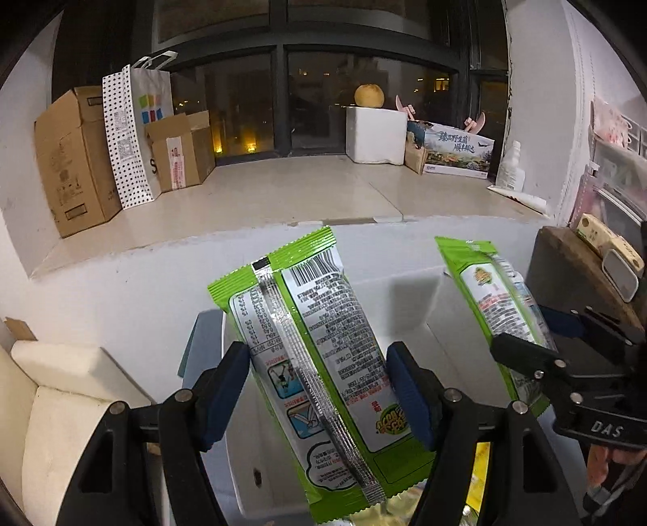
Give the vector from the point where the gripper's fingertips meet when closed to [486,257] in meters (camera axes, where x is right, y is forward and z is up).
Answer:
(0.129, 0.029, 0.052)

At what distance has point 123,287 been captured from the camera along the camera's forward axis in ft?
1.252

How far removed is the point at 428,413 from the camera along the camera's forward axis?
0.068 meters

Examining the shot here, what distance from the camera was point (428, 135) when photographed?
1.902 ft

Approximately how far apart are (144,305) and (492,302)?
549 millimetres

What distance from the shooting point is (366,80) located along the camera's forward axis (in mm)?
662

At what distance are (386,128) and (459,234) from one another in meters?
0.408

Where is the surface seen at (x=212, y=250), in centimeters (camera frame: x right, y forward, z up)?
(-17.2, 37.6, 4.8)

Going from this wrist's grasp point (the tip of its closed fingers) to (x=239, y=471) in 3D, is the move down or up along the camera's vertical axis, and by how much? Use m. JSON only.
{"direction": "down", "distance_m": 0.100}

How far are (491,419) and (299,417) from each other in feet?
0.278

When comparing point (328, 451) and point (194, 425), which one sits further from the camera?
point (328, 451)

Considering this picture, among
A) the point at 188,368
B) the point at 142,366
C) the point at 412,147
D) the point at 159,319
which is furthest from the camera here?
the point at 412,147

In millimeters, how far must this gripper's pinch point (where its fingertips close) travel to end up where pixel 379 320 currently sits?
215

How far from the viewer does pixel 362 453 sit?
0.094 metres

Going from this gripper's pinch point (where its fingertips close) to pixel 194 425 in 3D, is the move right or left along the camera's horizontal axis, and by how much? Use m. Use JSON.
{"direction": "left", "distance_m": 0.039}

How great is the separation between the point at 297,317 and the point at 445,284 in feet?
0.870

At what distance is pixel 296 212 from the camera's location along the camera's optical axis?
0.413m

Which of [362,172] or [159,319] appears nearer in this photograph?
[159,319]

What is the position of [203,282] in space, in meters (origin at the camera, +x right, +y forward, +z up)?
(-0.205, 0.407, -0.004)

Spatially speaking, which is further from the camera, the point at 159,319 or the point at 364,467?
the point at 159,319

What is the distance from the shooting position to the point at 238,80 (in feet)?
1.987

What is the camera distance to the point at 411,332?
14.17 inches

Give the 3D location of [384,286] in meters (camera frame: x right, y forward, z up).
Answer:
(0.079, 0.294, -0.008)

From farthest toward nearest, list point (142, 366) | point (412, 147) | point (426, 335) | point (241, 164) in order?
point (241, 164) > point (412, 147) > point (142, 366) > point (426, 335)

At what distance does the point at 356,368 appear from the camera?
11.5 centimetres

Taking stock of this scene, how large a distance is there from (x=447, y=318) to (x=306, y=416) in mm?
286
